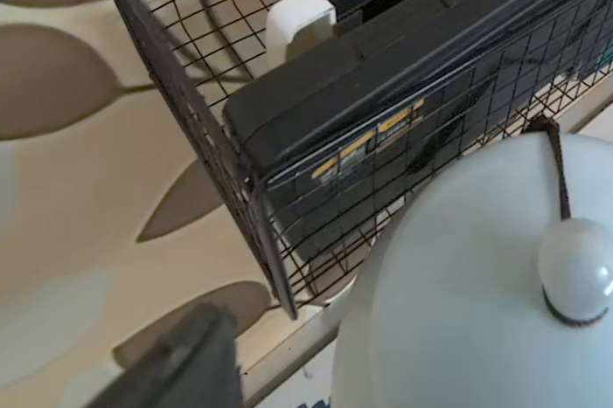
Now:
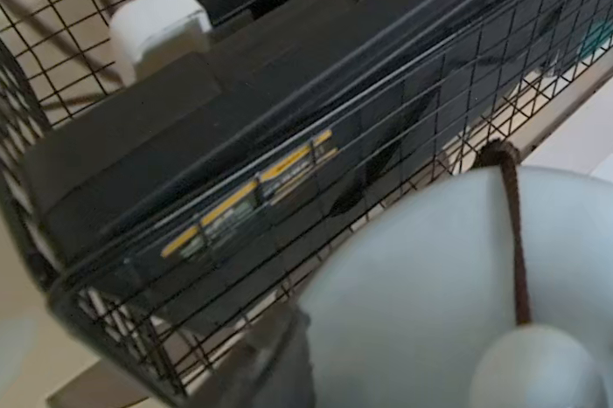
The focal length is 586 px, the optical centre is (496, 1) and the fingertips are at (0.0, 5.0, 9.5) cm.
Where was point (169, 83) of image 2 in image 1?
[324, 55]
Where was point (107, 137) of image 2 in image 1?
[286, 89]
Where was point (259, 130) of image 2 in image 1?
[383, 92]
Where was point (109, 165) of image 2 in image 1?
[288, 108]
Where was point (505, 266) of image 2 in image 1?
[553, 197]
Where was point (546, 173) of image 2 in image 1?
[583, 139]
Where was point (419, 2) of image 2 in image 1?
[493, 8]
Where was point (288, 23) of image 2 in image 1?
[400, 19]
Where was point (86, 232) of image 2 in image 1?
[274, 152]
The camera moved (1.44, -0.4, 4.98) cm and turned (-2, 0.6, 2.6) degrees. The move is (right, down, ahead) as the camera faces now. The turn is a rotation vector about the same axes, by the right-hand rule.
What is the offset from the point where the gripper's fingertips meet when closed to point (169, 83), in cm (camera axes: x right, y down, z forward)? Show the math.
Match in image 1: (324, 55)
Lens distortion: small
Corrected for the turn = (324, 55) rotated by (2, -0.6, -2.6) degrees = (320, 42)
Disparity in x = 320 − 169 = 151 px
Pixels from centre = 320 − 496 = -176 px
Depth = (focal length × move right − pixels from centre × move ahead) / disparity = (586 × 1.44 − (-176) × 4.98) / 151 = (843.84 − (-876.48)) / 151 = 1720.32 / 151 = 11.4 cm
Right of the camera = (x − centre x) × depth / focal length = (169 − 496) × 11.4 / 586 = -6.4 cm
Down from the camera = (y − centre y) × depth / focal length = (83 − 1) × 11.4 / 586 = 1.6 cm
From the fingertips = (right, down, depth) − fingertips = (-6.4, 1.6, 11.4) − (0.0, 5.0, 9.5) = (-6.4, -3.4, 1.9) cm
Between the fingers? no
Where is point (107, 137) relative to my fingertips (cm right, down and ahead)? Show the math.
Match in image 1: (286, 89)
Lens distortion: small
Corrected for the turn = (286, 89) rotated by (2, -0.6, -2.6) degrees = (284, 78)
Disparity in x = 284 − 107 = 177 px
Pixels from centre = 284 − 496 = -212 px
Depth = (focal length × move right − pixels from centre × move ahead) / disparity = (586 × 1.44 − (-212) × 4.98) / 177 = (843.84 − (-1055.76)) / 177 = 1899.6 / 177 = 10.7 cm
Right of the camera ≈ -7.1 cm
Down from the camera ≈ 2.3 cm
From the fingertips = (right, down, depth) − fingertips = (-7.1, 2.3, 10.7) − (0.0, 5.0, 9.5) = (-7.1, -2.7, 1.2) cm
Between the fingers? no
